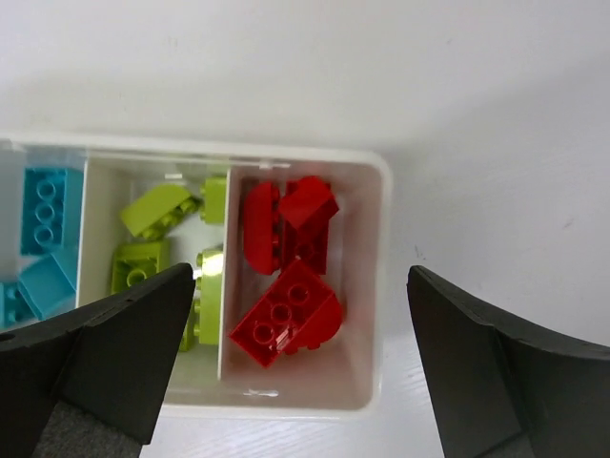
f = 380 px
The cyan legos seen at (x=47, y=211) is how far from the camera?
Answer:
Around 10.4 inches
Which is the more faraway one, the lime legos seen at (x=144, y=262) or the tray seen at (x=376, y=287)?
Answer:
The lime legos
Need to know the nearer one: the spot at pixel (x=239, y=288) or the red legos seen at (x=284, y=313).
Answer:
The red legos seen at (x=284, y=313)
